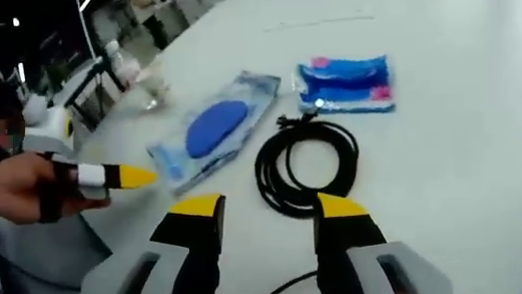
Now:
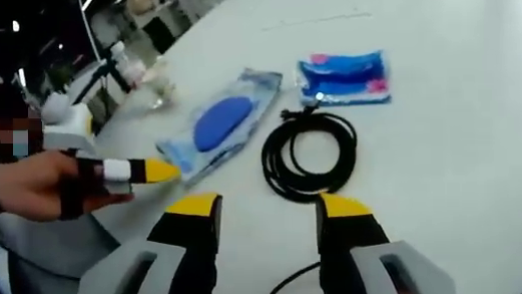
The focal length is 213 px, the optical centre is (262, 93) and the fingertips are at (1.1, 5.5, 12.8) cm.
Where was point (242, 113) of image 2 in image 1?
[237, 119]
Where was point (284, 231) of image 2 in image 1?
[277, 246]
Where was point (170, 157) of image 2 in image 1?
[160, 162]
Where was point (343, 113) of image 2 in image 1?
[343, 122]
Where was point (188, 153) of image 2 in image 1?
[179, 159]
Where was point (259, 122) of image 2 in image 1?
[255, 129]
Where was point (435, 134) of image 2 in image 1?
[440, 146]
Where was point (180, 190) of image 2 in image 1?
[169, 197]
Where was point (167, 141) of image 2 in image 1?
[158, 146]
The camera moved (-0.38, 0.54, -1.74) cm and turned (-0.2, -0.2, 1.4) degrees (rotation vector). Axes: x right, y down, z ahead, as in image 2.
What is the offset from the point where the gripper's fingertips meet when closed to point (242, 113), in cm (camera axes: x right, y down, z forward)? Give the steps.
Same point in image 1: (237, 119)
Lens distortion: small
With the camera's turn undone = (237, 119) rotated by (0.2, 0.2, -1.4) degrees = (238, 119)
Parallax in y = 119 - 113 = 6 px, too small to triangulate
Depth ~ 31.5 cm
Right of the camera = (x - centre x) * depth / focal length = (242 - 262) * 31.5 / 213 = -3.0 cm
Down from the camera = (y - centre y) * depth / focal length = (113 - 93) * 31.5 / 213 = 3.0 cm
From the fingertips = (right, down, depth) - fingertips = (-3.0, 3.0, 31.5) - (1.1, 5.5, 12.8) = (-4.1, -2.5, 18.7) cm
Would closing now pinch that exact spot? no
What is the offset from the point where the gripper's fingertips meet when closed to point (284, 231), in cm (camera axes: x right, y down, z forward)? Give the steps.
Same point in image 1: (277, 246)
Lens distortion: too large to triangulate
Depth ~ 17.8 cm
Right of the camera ~ 2.1 cm
Down from the camera ~ 13.5 cm
From the fingertips = (right, down, depth) - fingertips = (2.1, 13.5, 17.8) - (1.1, 5.5, 12.8) = (1.0, 8.0, 5.0) cm
Would closing now pinch that exact spot? no
